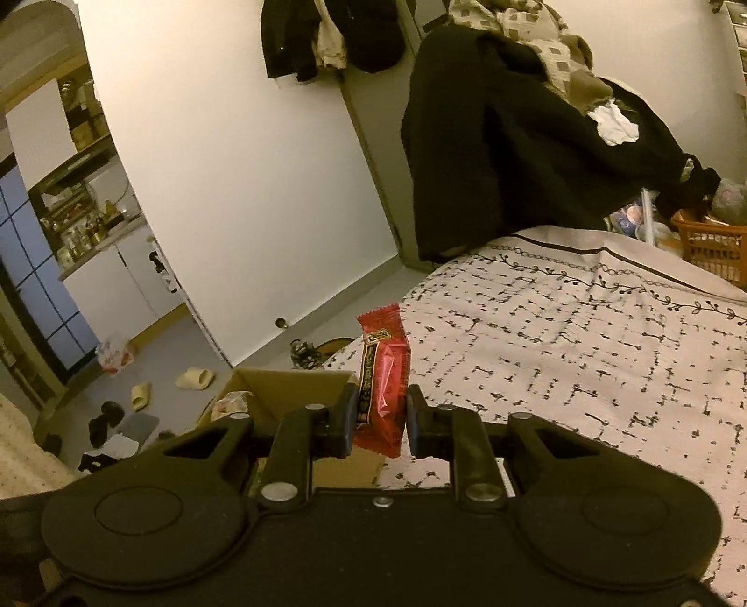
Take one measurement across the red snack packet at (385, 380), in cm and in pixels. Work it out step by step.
Actual size ≈ 1.8 cm
Endpoints: (361, 379), (407, 381)
Size in the image = √((407 − 361)² + (381 − 379)²) = 46 px
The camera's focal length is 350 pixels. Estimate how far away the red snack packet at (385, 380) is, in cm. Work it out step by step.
Depth = focal length × actual size / size in the image = 350 × 1.8 / 46 = 13.7 cm
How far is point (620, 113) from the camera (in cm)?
40.0
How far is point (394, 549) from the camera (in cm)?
4.4
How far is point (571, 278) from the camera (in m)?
0.400
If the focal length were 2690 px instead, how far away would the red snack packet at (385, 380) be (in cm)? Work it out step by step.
Depth = focal length × actual size / size in the image = 2690 × 1.8 / 46 = 105.3 cm
